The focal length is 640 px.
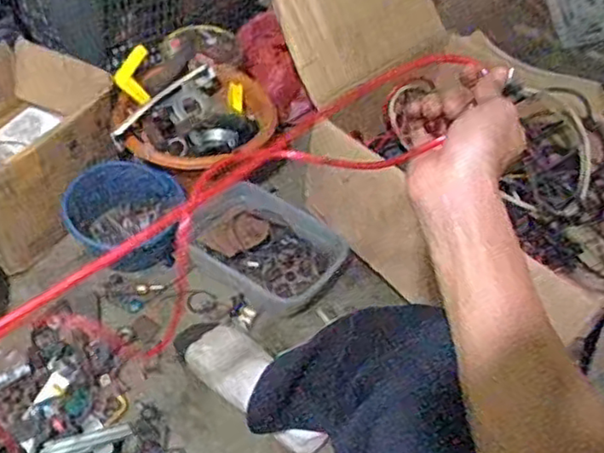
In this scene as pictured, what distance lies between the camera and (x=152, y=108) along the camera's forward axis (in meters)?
1.057

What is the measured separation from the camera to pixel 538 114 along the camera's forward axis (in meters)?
1.019

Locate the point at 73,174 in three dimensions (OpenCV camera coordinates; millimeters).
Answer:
(-356, -80, 989)

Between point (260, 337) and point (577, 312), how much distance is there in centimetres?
43.6

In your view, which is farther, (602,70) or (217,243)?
(602,70)

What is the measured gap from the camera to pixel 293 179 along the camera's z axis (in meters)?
1.072

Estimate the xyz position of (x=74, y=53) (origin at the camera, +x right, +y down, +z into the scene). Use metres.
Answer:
(-0.402, -0.306, 1.126)

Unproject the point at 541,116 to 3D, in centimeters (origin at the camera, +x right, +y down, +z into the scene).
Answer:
(37.3, -17.2, 103.4)

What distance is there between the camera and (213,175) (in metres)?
1.004

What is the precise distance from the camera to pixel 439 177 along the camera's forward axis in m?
0.449

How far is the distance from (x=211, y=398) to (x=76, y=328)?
0.227 meters

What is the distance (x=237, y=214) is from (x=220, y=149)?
130mm

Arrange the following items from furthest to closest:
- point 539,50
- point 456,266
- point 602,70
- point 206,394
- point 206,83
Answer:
point 539,50 > point 602,70 > point 206,83 > point 206,394 > point 456,266

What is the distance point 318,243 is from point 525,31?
45.89 inches

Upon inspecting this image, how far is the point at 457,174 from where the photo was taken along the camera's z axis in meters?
0.446

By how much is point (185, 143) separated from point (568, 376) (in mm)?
720

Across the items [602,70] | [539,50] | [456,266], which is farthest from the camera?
[539,50]

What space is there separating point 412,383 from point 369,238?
547mm

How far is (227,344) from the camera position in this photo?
0.875 meters

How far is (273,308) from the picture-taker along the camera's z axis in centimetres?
96.8

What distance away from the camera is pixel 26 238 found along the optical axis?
38.28 inches

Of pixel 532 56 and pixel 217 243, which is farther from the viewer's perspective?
pixel 532 56

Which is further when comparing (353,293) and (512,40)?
(512,40)
